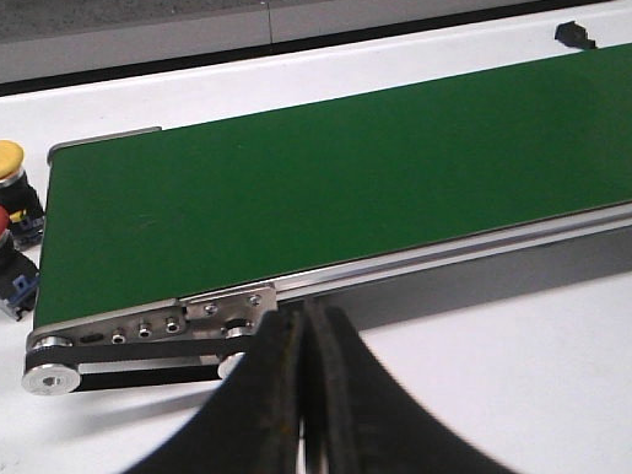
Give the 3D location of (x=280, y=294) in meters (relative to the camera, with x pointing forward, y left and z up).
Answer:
(0.339, 0.020, -0.032)

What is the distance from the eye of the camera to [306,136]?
410 mm

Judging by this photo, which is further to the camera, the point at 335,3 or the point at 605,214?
the point at 335,3

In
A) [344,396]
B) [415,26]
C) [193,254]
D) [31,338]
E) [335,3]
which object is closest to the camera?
[344,396]

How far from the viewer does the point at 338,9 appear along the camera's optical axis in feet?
1.915

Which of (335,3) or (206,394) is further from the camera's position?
(335,3)

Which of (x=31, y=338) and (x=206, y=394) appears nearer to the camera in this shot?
(x=31, y=338)

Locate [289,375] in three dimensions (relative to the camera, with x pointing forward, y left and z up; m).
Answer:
(0.094, 0.004, -0.021)

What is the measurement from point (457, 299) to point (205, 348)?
0.556 feet

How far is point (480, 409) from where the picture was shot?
351 millimetres

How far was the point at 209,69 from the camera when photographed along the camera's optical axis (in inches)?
23.27

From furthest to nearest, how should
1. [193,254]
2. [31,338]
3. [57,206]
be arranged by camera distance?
[57,206] → [193,254] → [31,338]

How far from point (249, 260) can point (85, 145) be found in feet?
0.531

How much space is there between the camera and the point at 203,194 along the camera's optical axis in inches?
14.84

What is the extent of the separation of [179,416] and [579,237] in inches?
10.20

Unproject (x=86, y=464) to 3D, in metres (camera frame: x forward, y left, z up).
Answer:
(0.339, 0.127, -0.126)

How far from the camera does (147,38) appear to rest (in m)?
0.568

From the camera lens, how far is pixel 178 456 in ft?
0.230

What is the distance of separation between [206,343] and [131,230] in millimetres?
86

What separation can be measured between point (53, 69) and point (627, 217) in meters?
0.510

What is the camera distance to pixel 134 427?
35.2 centimetres

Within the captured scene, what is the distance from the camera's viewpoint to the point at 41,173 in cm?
50.0

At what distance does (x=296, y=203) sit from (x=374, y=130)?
8.5cm
